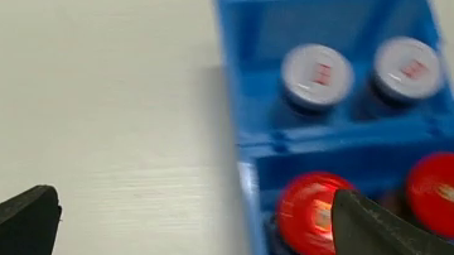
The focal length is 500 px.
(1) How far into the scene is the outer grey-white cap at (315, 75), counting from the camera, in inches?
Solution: Around 17.7 in.
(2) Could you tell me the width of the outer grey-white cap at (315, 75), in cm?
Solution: Around 6.6 cm.
